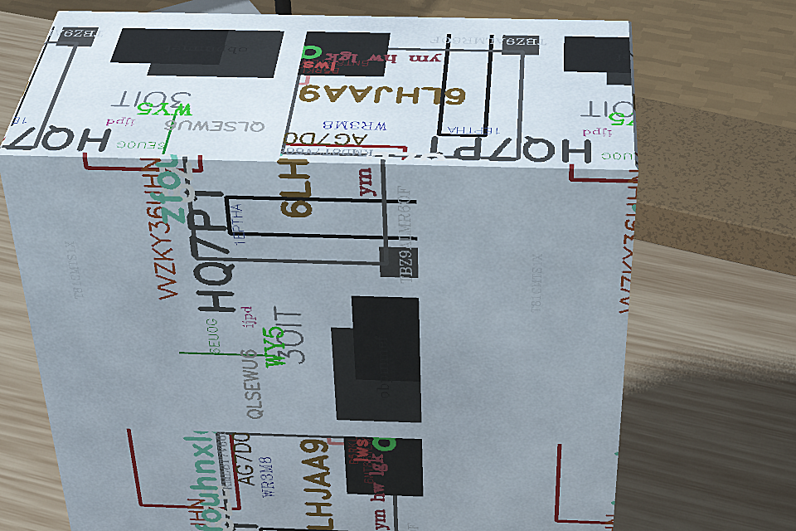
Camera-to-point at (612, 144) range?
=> Roughly 0.435 metres.
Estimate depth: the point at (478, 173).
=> Roughly 0.432 metres.
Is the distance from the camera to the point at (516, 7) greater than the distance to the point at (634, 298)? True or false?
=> True.
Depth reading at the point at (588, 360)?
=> Roughly 0.466 metres.
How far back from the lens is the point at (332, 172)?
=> Roughly 0.435 metres.
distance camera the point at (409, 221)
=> Roughly 0.442 metres.
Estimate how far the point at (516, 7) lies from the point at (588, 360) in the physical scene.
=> Roughly 2.319 metres.
